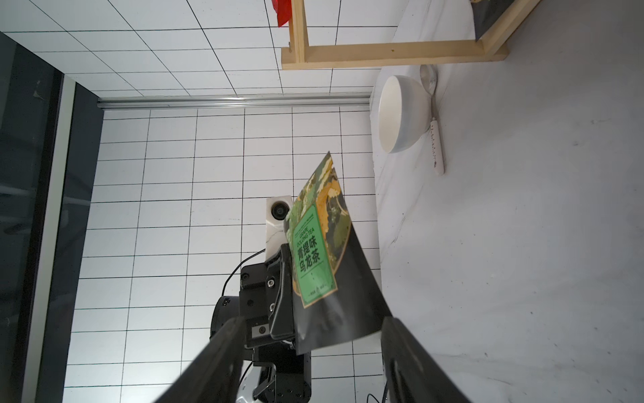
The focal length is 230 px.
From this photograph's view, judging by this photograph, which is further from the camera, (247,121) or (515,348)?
(247,121)

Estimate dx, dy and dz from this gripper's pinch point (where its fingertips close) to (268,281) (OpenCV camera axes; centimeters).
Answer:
(-3.9, 1.3, 9.8)

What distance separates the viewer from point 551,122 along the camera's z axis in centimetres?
18.8

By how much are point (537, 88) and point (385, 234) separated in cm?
46.4

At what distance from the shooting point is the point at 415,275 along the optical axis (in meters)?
0.450

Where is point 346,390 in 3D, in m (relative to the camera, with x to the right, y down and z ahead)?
(0.100, 0.525, 0.672)

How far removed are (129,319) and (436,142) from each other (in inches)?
36.40

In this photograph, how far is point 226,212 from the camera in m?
0.743

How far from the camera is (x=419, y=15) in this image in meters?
0.409

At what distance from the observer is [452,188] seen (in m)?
0.323

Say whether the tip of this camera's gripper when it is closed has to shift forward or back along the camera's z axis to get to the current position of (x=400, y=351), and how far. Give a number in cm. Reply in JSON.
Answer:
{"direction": "back", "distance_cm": 1.8}

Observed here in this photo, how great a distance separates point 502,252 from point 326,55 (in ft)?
0.883

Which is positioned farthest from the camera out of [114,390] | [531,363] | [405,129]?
[114,390]

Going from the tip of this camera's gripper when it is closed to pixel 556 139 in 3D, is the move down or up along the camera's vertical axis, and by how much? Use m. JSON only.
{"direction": "up", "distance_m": 0.099}

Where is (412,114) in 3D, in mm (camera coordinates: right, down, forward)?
(150, -124, 340)

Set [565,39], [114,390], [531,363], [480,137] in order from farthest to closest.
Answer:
[114,390] > [480,137] > [531,363] > [565,39]

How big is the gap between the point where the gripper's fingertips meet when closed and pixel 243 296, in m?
0.124

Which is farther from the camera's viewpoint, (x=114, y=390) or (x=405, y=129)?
(x=114, y=390)

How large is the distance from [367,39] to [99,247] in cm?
98.9

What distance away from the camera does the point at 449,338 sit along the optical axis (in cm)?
34.0

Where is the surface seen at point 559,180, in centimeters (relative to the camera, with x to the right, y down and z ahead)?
(20.1, -1.6, 18.2)

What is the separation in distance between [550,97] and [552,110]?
11 mm

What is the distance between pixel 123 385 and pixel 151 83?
856 mm

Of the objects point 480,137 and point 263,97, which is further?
point 263,97

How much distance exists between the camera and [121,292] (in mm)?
699

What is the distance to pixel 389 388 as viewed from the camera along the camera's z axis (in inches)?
3.53

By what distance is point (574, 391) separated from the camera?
177mm
